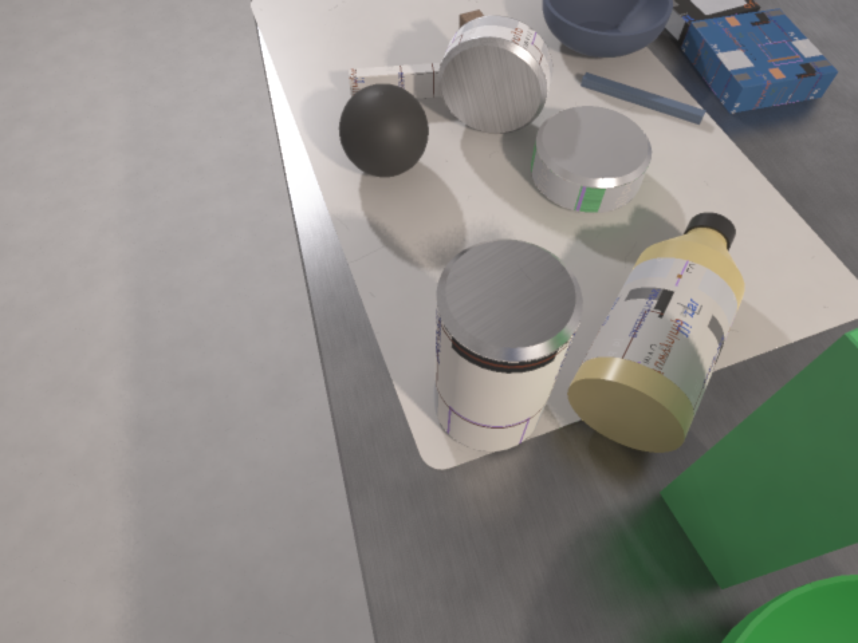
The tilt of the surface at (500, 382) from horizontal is 90°.
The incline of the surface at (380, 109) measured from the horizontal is 22°.
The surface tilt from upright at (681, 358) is 69°.
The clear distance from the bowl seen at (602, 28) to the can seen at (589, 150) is 79 mm.
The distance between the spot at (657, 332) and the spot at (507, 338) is 111 mm.
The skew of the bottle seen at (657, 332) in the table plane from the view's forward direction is 31°.
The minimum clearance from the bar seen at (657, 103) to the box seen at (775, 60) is 26 mm.
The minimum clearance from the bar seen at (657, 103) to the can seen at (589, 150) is 57 mm.
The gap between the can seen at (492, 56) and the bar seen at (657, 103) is 60 mm.
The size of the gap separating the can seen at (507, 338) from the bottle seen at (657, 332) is 10 mm.
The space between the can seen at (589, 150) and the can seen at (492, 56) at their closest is 8 mm.
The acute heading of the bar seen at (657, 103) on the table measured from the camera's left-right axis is 28°.
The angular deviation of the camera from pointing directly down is 31°.
